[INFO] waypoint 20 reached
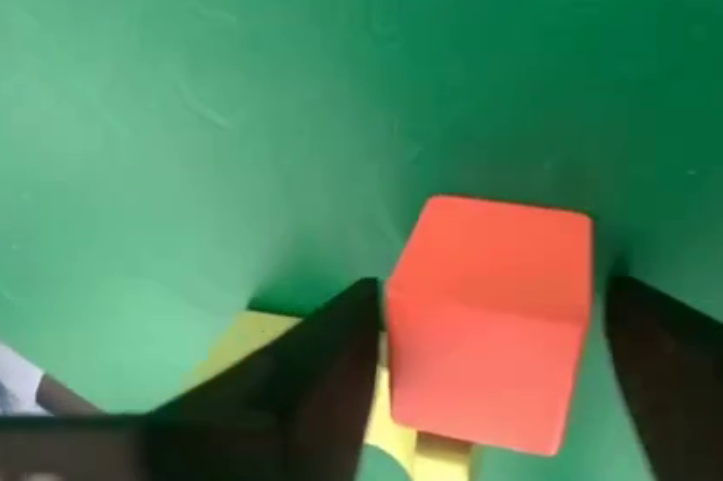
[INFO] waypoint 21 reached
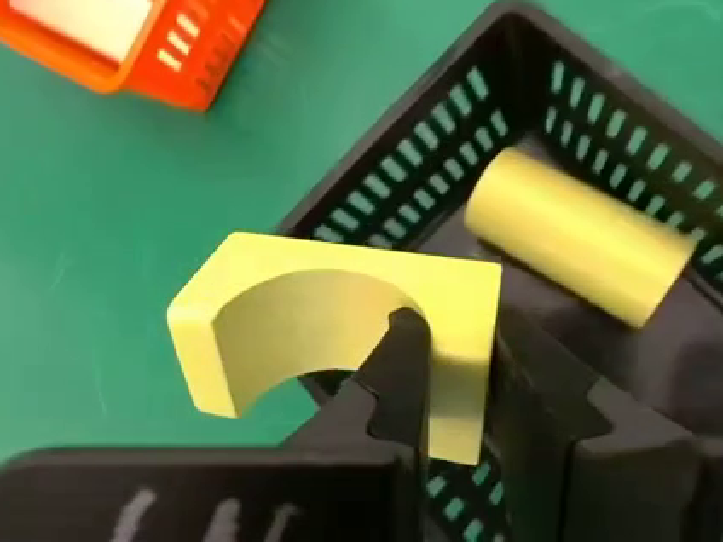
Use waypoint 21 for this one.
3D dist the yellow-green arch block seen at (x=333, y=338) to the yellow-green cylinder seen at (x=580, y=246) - 2.9 in
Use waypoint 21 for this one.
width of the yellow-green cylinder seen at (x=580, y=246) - 1.1 in
